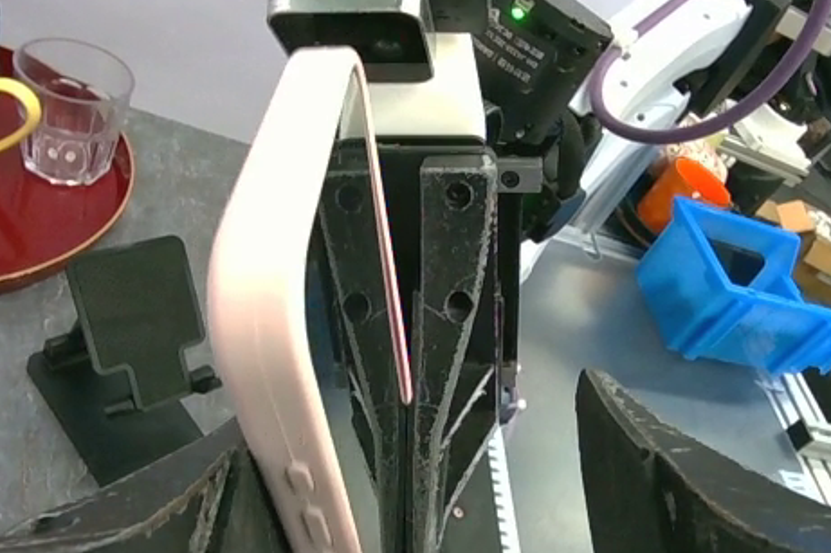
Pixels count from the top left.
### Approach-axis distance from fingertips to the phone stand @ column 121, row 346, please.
14.7 cm.

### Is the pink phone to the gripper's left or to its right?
Left.

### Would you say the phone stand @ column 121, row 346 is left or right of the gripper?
Left.

